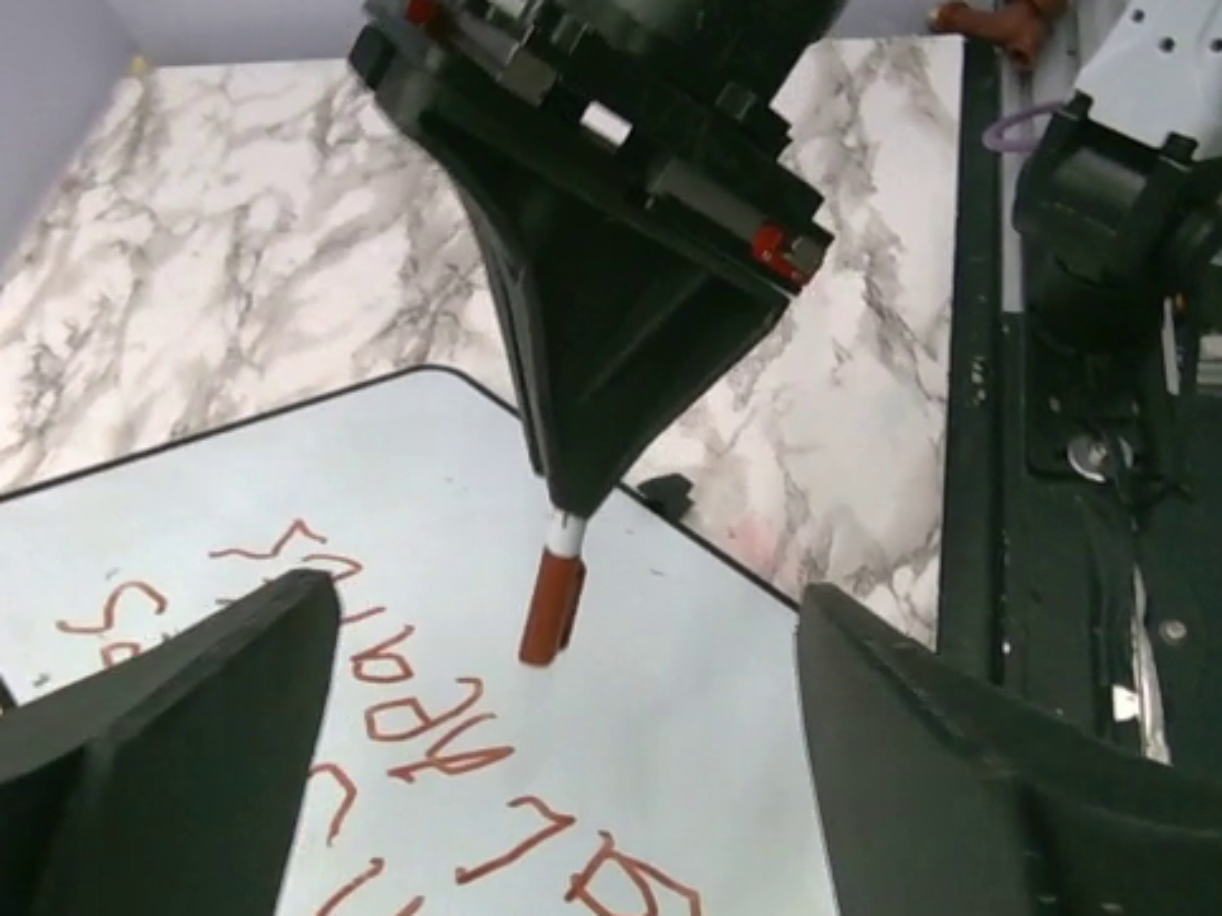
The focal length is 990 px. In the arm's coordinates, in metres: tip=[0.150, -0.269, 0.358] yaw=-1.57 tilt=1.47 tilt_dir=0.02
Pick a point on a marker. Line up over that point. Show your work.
Marker: pixel (557, 585)
Where the gripper would land: (718, 907)
Offset right in the picture ≈ -0.029 m
Offset up in the picture ≈ 0.067 m
Picture right, in the arm's axes = (cos(yaw), sin(yaw)) = (cos(-1.57), sin(-1.57)) = (0.001, -1.000)
Picture up, in the arm's axes = (-sin(yaw), cos(yaw)) = (1.000, 0.001)
Move = offset right × picture right + offset up × picture up = -0.029 × (0.001, -1.000) + 0.067 × (1.000, 0.001) = (0.067, 0.029) m
Target = tip + move = (0.150, -0.269) + (0.067, 0.029) = (0.217, -0.240) m
Distance to move = √(0.067² + 0.029²) = 0.073 m
Lined up already (within 0.02 m)? 0.073 ≥ 0.02, so no
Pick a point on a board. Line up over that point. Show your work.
Board: pixel (557, 876)
Where the gripper would land: (718, 907)
Offset right in the picture ≈ -0.053 m
Offset up in the picture ≈ 0.010 m
Picture right, in the arm's axes = (cos(yaw), sin(yaw)) = (cos(-1.57), sin(-1.57)) = (0.001, -1.000)
Picture up, in the arm's axes = (-sin(yaw), cos(yaw)) = (1.000, 0.001)
Move = offset right × picture right + offset up × picture up = -0.053 × (0.001, -1.000) + 0.010 × (1.000, 0.001) = (0.010, 0.053) m
Target = tip + move = (0.150, -0.269) + (0.010, 0.053) = (0.160, -0.216) m
Distance to move = √(0.010² + 0.053²) = 0.054 m
Lined up already (within 0.02 m)? 0.054 ≥ 0.02, so no
